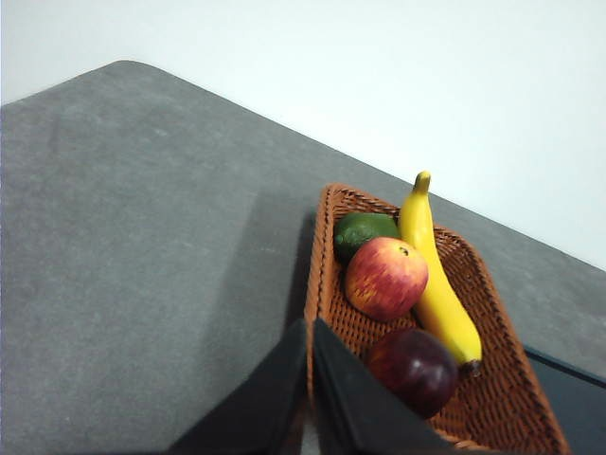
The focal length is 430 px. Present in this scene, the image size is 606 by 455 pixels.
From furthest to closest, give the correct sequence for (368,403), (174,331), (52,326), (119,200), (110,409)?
1. (119,200)
2. (174,331)
3. (52,326)
4. (110,409)
5. (368,403)

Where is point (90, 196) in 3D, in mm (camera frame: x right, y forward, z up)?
(-194, 382, 28)

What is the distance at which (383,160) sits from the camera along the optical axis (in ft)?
2.497

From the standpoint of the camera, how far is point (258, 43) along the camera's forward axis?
0.667 m

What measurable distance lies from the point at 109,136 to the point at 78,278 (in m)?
0.220

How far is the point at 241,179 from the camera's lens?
523mm

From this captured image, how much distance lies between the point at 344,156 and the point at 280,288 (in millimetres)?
403

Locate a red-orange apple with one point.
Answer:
(385, 277)

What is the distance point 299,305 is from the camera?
385 millimetres

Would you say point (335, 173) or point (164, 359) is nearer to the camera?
point (164, 359)

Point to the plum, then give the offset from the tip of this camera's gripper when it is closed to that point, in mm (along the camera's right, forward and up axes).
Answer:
(414, 371), offset (69, 166, -66)

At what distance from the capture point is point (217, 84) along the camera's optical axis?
70.4 centimetres

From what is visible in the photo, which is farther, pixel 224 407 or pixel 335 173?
pixel 335 173

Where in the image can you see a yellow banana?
(433, 275)

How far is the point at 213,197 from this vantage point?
46.5 centimetres

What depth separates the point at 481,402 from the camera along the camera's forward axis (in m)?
0.348

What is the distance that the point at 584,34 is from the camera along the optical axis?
642 mm

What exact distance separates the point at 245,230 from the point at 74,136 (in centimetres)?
20.1

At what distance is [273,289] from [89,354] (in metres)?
0.159

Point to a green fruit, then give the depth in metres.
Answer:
[365,230], 0.423 metres

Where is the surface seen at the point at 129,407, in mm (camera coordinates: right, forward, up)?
(-105, 252, -104)
